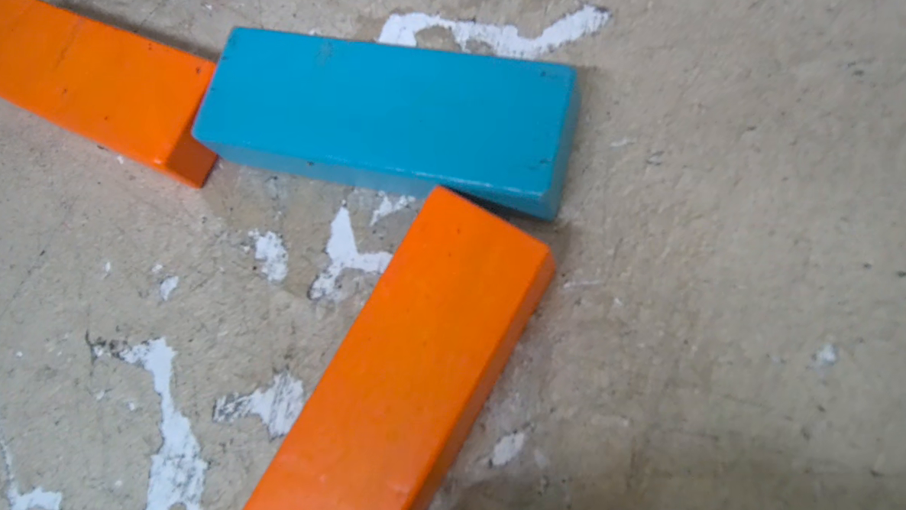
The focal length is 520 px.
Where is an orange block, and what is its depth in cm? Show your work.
Position in the image: (118, 88)
Opposite edges: (73, 130), (118, 29)
Span in pixels = √((118 − 73)² + (130 − 29)²) = 111 px
True span ≈ 2.8 cm
Distance = focal length × true span / span in pixels = 520 × 2.8 / 111 = 13.1 cm
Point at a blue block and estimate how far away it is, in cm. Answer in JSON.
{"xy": [357, 113], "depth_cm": 11.7}
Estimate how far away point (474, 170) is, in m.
0.108
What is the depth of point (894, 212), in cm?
10.5
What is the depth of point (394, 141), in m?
0.113
